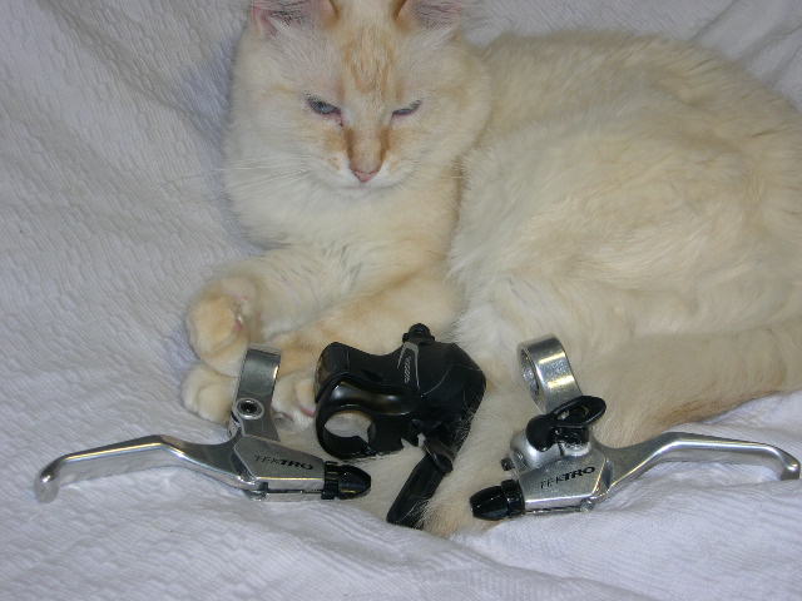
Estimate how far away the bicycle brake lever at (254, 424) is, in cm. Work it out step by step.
Edge pixels: (35, 481), (372, 481)
Actual span ~ 15.7 cm
Span in pixels = 372 - 35 = 337 px
Focal length ~ 1550 px
Distance from the camera = focal length * actual span / span in pixels = 1550 * 15.7 / 337 = 72.2 cm
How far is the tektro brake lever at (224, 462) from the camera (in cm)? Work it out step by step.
Edge pixels: (35, 481), (372, 481)
Actual span ~ 15.8 cm
Span in pixels = 372 - 35 = 337 px
Distance from the camera = focal length * actual span / span in pixels = 1550 * 15.8 / 337 = 72.7 cm
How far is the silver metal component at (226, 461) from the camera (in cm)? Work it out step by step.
Edge pixels: (35, 478), (368, 476)
Actual span ~ 15.6 cm
Span in pixels = sqrt((368 - 35)**2 + (478 - 476)**2) = 333 px
Distance from the camera = focal length * actual span / span in pixels = 1550 * 15.6 / 333 = 72.6 cm
